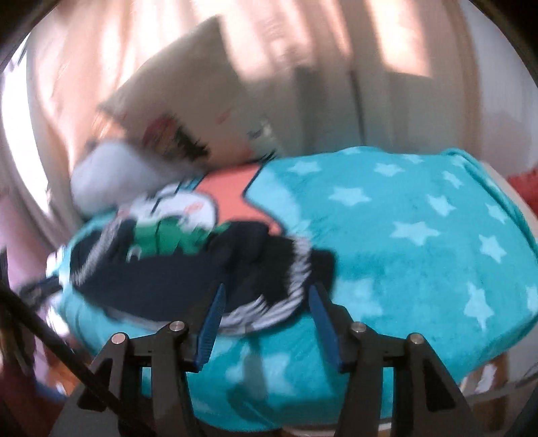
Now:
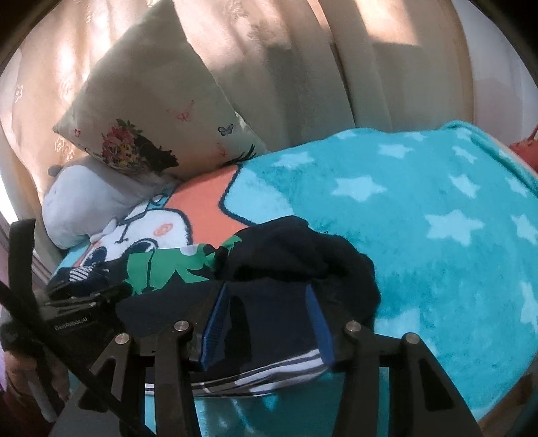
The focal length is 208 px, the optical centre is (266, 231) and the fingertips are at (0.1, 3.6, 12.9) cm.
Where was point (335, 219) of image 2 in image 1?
[326, 216]
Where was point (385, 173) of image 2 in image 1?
[374, 187]
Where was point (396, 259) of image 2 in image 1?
[362, 246]
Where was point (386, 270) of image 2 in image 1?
[352, 251]
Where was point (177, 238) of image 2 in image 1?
[206, 216]
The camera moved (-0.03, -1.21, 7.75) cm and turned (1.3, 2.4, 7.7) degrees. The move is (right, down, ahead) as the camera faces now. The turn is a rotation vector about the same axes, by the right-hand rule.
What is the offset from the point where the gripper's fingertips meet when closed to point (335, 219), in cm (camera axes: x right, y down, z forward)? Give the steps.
Same point in image 1: (326, 216)
Lens distortion: small
Corrected for the turn = (326, 216) rotated by (-1.3, -2.4, -7.7) degrees = (314, 214)
Disparity in x = 314 - 335 = -21 px
Pixels from centre = 314 - 266 = 48 px
Depth = (focal length * move right - pixels from centre * move ahead) / disparity = (208 * (-0.03) - 48 * 7.75) / (-21) = (-6.24 - 372) / (-21) = -378.24 / (-21) = 18.0 cm
Right of the camera: about 6.2 cm
Down from the camera: about -1.1 cm
Offset = (right, down, depth) - fingertips = (6.2, -1.1, 18.0) - (0.1, 3.6, 12.9) = (6.1, -4.7, 5.1) cm
Between the fingers? no
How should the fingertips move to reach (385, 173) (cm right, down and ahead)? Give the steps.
Same point in image 1: (374, 187)
Lens distortion: too large to triangulate
Depth: about 21.4 cm
Right of the camera: about 14.3 cm
Down from the camera: about -7.0 cm
Offset = (right, down, depth) - fingertips = (14.3, -7.0, 21.4) - (0.1, 3.6, 12.9) = (14.2, -10.6, 8.5) cm
Between the fingers? no
